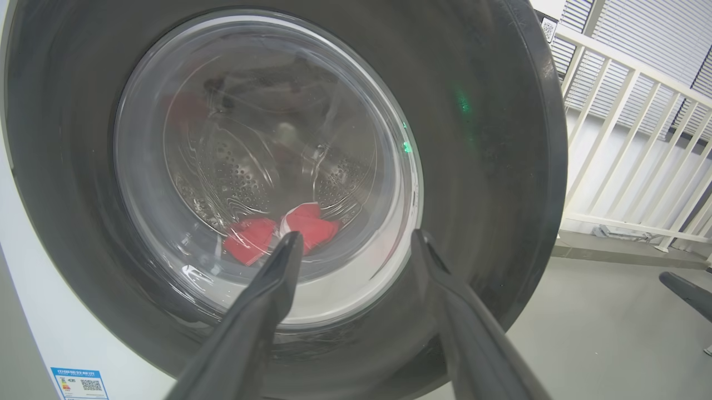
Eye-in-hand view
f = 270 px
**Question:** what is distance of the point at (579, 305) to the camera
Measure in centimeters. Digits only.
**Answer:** 107.4

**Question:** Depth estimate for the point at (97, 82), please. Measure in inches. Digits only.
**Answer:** 9.0

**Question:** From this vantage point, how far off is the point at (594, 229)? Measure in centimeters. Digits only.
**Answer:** 157.9

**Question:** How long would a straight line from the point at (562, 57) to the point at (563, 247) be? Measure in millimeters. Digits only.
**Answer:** 928

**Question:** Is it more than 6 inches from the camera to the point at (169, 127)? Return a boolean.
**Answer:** True

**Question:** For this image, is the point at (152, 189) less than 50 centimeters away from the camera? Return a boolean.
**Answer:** True

